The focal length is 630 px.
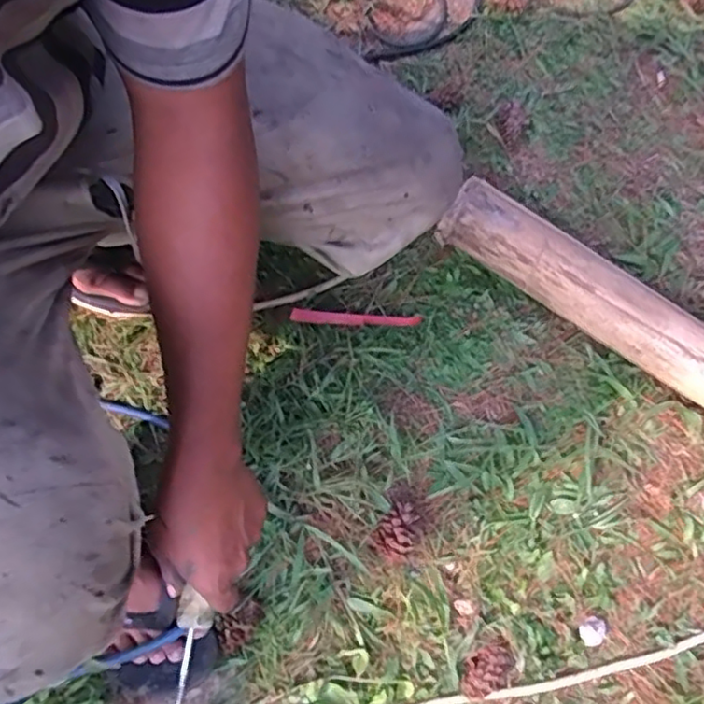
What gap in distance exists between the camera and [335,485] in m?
0.708

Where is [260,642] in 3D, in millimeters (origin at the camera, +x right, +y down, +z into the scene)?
(-96, 307, 662)

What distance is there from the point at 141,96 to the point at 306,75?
18.9 centimetres

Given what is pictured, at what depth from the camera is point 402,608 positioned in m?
0.687

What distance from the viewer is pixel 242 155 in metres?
0.395

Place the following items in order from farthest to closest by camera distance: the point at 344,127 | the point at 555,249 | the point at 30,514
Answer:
the point at 555,249 > the point at 344,127 > the point at 30,514

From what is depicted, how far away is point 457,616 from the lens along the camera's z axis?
0.685 m

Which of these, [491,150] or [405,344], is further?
[491,150]

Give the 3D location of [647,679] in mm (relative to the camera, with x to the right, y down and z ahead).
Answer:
(317, 351, 672)

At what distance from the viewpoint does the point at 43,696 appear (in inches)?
24.53

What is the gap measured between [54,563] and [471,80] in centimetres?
83.8

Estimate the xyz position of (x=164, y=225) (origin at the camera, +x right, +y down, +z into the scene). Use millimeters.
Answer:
(-121, -81, 404)

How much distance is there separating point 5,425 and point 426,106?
0.470m

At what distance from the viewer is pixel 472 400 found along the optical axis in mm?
756

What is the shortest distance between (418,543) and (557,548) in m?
0.164

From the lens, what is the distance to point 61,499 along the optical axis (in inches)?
10.19

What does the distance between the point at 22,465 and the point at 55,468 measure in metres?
0.013

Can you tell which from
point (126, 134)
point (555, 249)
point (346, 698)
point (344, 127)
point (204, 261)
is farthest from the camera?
point (555, 249)

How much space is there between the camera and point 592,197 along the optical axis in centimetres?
84.4

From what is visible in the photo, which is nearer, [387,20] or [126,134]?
[126,134]

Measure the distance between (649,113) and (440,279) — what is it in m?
0.413

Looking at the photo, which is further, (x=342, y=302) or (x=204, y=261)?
(x=342, y=302)

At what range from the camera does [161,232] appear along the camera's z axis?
1.334 ft
